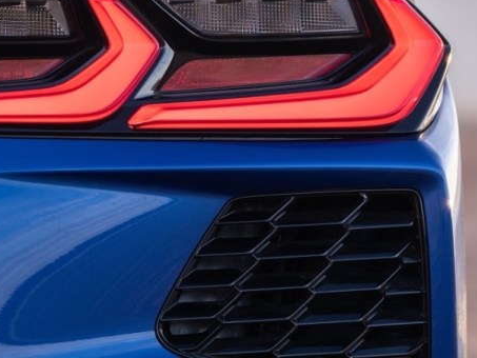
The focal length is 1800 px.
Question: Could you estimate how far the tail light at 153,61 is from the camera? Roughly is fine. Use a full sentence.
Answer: From where the picture was taken, the tail light at 153,61 is about 1.4 m away.

